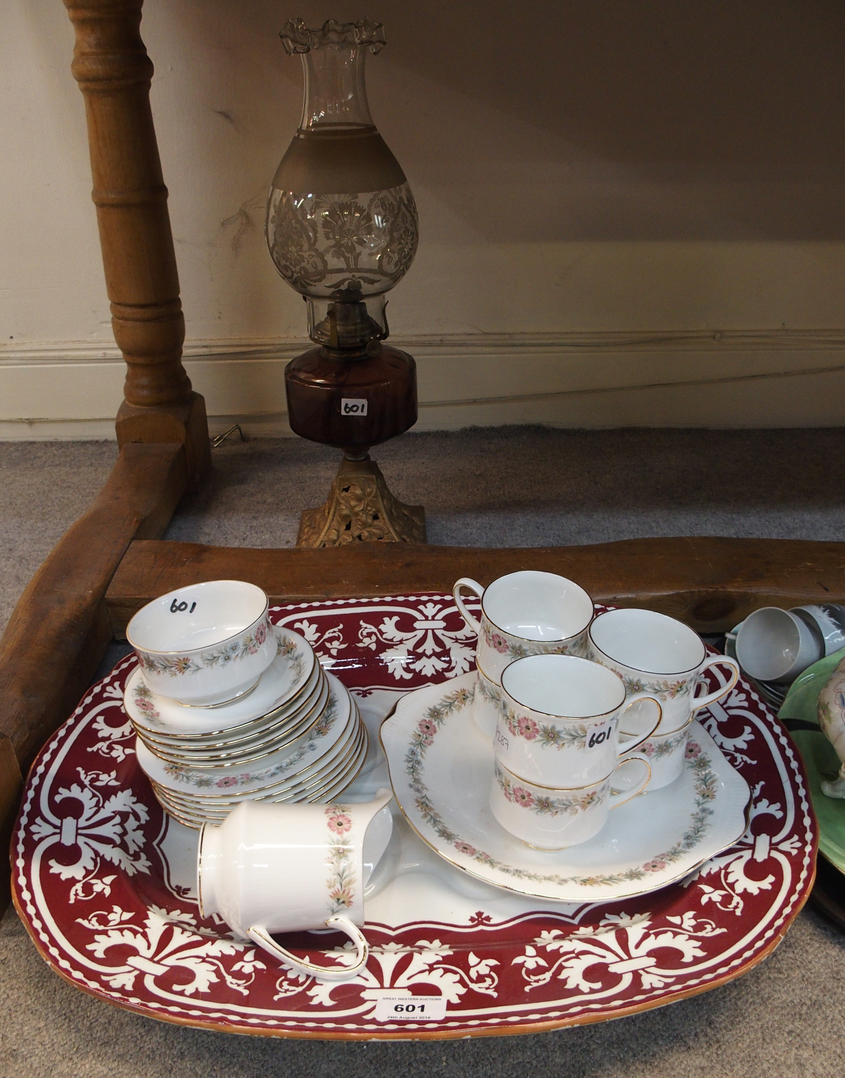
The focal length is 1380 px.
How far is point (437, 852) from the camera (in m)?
0.837
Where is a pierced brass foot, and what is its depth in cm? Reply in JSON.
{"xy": [361, 511], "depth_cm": 136.5}
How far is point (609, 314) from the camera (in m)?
1.672
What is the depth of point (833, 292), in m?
1.658
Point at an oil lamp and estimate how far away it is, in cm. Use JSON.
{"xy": [344, 282], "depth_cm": 128.0}
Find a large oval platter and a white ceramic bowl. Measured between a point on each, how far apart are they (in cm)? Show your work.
Large oval platter: pixel (416, 897), depth: about 84.7 cm
White ceramic bowl: pixel (204, 642), depth: about 91.0 cm
Offset in the image plane: about 20.6 cm
Depth offset = 91.0 - 84.7 = 6.3 cm
Straight-line distance = sqrt(offset in the image plane^2 + depth offset^2) = sqrt(20.6^2 + 6.3^2) = 21.5 cm
